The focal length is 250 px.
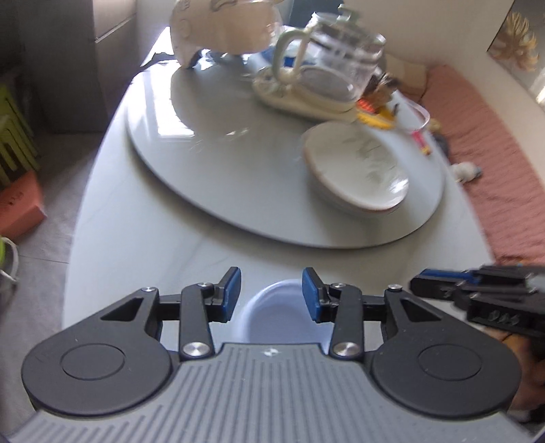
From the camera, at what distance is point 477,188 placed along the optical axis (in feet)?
3.89

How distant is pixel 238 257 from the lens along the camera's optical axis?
34.0 centimetres

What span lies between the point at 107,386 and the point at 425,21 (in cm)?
223.0

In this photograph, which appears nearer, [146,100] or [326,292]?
[326,292]

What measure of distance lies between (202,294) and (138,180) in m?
0.34

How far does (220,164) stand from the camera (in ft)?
1.27

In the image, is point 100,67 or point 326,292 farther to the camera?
point 100,67

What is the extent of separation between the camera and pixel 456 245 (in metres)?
0.45

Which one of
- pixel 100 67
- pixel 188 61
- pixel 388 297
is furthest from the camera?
pixel 100 67

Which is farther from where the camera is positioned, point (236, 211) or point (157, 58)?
point (157, 58)

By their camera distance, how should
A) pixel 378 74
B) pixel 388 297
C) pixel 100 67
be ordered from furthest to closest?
1. pixel 100 67
2. pixel 378 74
3. pixel 388 297

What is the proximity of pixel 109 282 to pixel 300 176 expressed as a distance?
325 millimetres

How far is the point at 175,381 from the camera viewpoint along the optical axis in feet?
0.16

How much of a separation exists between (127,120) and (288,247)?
37.4cm

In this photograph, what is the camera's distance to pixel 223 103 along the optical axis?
473 millimetres

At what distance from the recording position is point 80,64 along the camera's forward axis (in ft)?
2.87

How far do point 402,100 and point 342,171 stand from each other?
1.759ft

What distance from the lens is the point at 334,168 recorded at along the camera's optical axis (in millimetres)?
401

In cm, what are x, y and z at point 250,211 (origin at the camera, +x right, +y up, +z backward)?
(-2.8, 0.6, -35.9)

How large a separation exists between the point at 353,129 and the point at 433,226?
10.12 inches

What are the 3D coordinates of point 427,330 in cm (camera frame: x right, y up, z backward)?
(4.7, -3.5, -6.2)

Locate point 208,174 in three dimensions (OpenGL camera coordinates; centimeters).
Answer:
(-9.3, 6.1, -37.4)

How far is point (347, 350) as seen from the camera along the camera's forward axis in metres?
0.06
